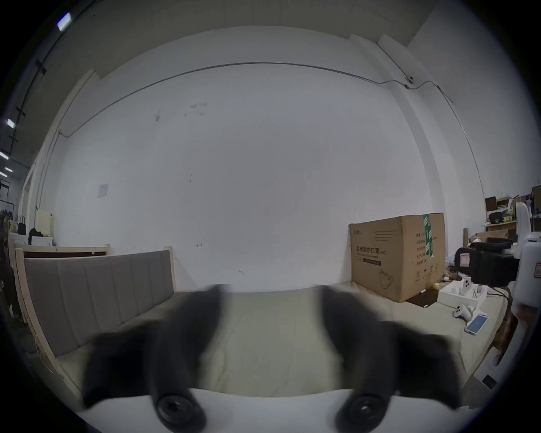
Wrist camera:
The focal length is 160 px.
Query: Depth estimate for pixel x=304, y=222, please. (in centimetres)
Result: 127.1 cm.
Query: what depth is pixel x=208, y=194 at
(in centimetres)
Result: 125.6 cm.
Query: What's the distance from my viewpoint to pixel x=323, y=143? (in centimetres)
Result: 136.2 cm.
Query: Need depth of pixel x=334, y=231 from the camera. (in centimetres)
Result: 127.6 cm.
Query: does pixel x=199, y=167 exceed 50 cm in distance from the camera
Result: Yes.
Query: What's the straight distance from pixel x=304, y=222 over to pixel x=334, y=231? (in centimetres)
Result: 28.1 cm.
